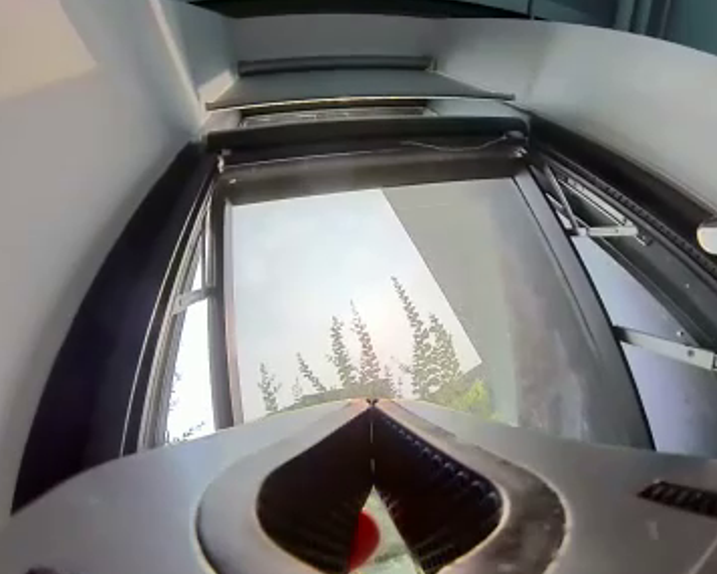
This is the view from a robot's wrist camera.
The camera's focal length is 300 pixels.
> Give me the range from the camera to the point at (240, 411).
~16.6 in
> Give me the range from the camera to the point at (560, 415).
~18.3 in
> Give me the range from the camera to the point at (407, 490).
~3.5 in
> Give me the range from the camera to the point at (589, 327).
~20.2 in
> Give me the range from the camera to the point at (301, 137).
~20.3 in
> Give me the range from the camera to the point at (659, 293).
~15.4 in
